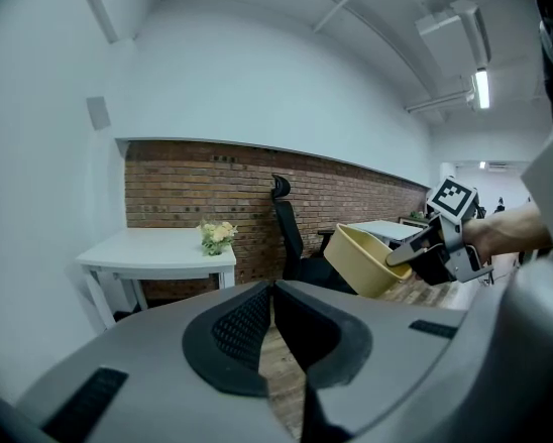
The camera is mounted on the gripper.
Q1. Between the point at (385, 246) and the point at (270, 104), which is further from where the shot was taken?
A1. The point at (270, 104)

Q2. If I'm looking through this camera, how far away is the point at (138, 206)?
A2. 923 mm

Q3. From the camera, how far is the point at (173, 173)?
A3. 989 mm

